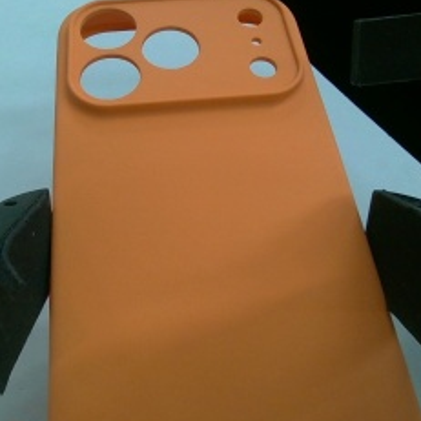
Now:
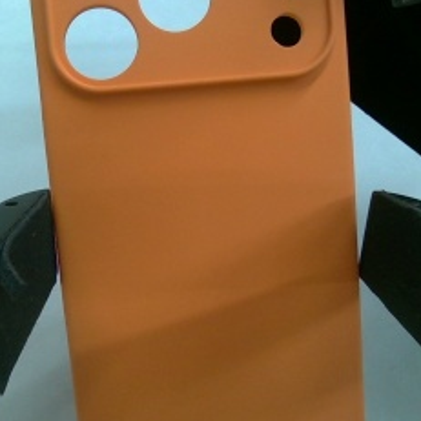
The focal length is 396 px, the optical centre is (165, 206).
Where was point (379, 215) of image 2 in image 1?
on the gripper
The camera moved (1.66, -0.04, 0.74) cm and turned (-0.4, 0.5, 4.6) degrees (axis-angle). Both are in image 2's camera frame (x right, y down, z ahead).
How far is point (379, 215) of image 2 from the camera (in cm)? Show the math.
Same point in image 1: it moves with the camera, so can't triangulate
Estimated depth ≈ 8.6 cm
